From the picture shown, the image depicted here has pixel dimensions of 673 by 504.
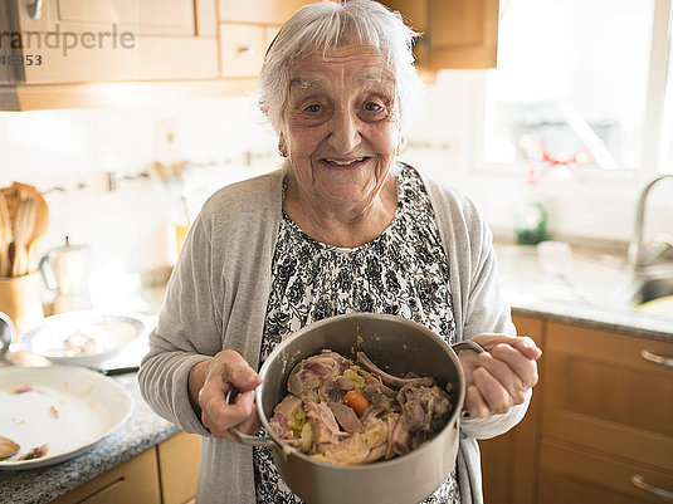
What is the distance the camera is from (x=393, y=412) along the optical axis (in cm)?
82

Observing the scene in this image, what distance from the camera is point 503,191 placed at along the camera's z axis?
2.48 metres

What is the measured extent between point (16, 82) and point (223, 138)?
3.32 ft

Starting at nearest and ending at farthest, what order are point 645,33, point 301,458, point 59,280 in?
1. point 301,458
2. point 59,280
3. point 645,33

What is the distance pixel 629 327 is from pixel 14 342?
5.17ft

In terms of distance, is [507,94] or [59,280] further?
[507,94]

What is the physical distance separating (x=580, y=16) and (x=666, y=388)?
1362 millimetres

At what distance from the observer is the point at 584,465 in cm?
180

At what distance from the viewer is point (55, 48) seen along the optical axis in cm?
122

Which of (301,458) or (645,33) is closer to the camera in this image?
(301,458)

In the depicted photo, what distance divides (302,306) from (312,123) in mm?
300

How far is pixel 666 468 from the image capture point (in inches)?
66.3

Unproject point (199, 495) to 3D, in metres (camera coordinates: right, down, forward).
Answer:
(-0.25, 0.45, 1.14)

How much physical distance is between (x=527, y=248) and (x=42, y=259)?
5.52 ft

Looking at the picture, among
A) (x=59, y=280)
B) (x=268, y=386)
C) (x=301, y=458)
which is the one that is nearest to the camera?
(x=301, y=458)

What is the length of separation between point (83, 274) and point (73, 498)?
2.42 feet

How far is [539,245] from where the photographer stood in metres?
2.30

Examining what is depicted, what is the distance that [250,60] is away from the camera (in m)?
1.65

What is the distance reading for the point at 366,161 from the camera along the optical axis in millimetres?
1004

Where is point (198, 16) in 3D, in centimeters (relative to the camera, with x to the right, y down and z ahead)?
(-33, -57, 149)

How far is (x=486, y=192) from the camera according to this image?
2519 mm

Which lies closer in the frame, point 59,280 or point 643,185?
point 59,280

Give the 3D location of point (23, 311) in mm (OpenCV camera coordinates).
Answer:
(-802, 151, 1573)
